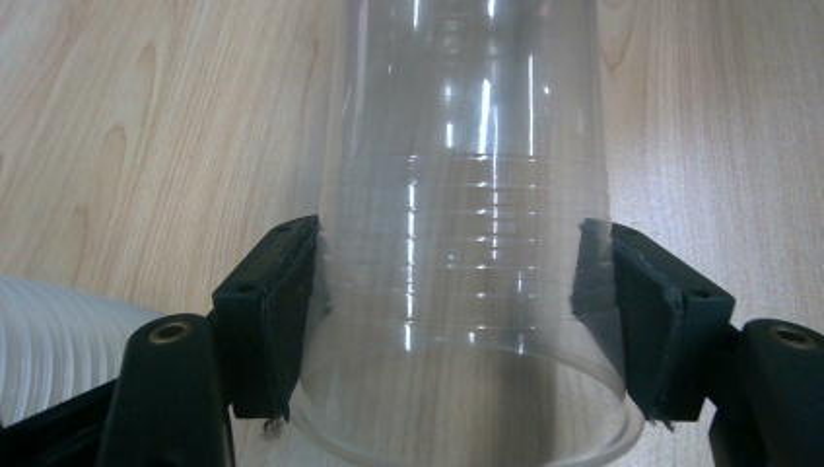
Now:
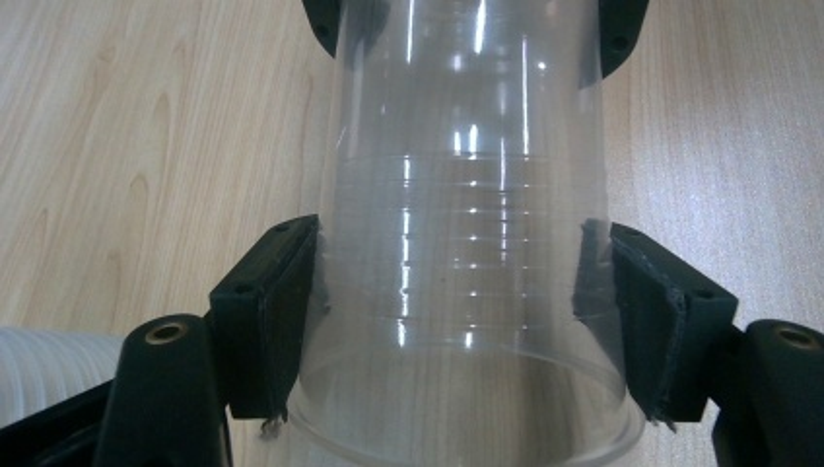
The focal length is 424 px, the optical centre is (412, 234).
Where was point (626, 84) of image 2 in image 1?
[643, 76]
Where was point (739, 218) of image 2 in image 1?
[747, 215]
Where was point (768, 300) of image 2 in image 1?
[772, 296]
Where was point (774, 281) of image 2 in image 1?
[778, 277]
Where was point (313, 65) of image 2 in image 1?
[320, 28]
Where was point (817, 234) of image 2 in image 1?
[820, 234]
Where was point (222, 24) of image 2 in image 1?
out of view
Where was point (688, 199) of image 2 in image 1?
[699, 193]
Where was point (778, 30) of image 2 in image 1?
[790, 38]
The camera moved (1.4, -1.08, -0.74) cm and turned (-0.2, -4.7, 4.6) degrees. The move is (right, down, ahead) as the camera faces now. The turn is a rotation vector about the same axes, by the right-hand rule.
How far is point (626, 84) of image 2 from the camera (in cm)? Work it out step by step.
In image 1: (643, 76)
Lens distortion: small
Corrected for the turn = (643, 76) rotated by (0.2, 4.7, -4.6) degrees = (676, 46)
Disparity in x = 676 - 626 = 50 px
Pixels from centre = 676 - 412 = 264 px
Depth = (focal length * move right - pixels from centre * move ahead) / disparity = (424 * 1.4 - 264 * (-0.74)) / 50 = (593.6 - (-195.36)) / 50 = 788.96 / 50 = 15.8 cm
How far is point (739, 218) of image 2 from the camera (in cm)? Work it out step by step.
In image 1: (747, 215)
Lens distortion: small
Corrected for the turn = (747, 215) rotated by (0.2, 4.7, -4.6) degrees = (805, 182)
Disparity in x = 805 - 739 = 66 px
Pixels from centre = 805 - 412 = 393 px
Depth = (focal length * move right - pixels from centre * move ahead) / disparity = (424 * 1.4 - 393 * (-0.74)) / 66 = (593.6 - (-290.82)) / 66 = 884.42 / 66 = 13.4 cm
